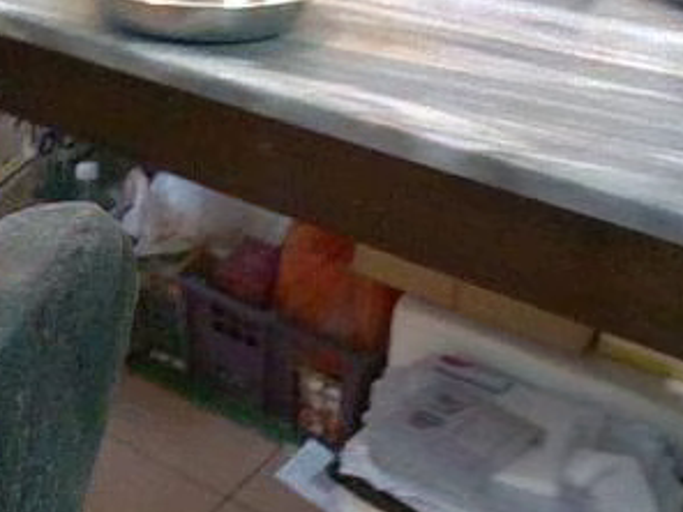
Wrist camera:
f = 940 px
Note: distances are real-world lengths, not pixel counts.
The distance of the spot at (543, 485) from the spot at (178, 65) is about 56.9 centimeters.
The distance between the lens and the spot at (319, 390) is 127.7 centimeters.
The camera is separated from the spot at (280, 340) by 127.7 centimeters.
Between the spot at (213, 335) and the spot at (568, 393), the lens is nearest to the spot at (568, 393).
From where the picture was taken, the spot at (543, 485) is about 91.2 centimeters away.
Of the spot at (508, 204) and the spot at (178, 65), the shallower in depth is the spot at (508, 204).
